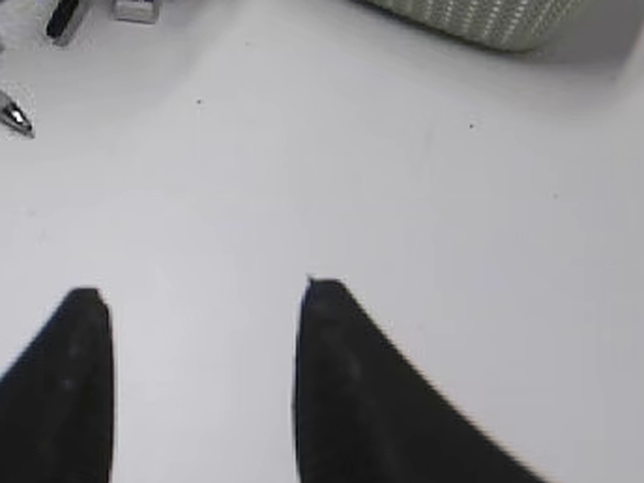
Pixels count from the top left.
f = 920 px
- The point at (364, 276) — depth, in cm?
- 39.5cm
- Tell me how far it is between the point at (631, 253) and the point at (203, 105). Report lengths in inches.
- 8.0in
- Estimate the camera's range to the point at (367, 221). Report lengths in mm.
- 411mm
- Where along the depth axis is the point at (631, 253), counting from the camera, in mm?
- 420mm
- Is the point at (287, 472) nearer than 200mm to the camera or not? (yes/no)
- no
